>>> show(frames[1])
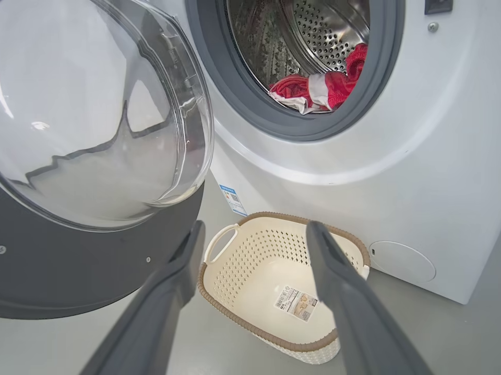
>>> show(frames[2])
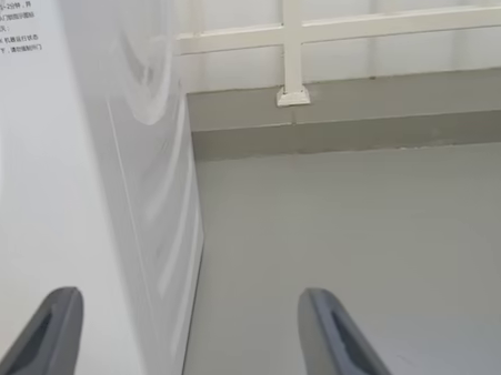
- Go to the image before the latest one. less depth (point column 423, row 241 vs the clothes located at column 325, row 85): Point column 423, row 241
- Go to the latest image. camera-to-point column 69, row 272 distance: 16.5 inches
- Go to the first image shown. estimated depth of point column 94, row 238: 10.6 inches
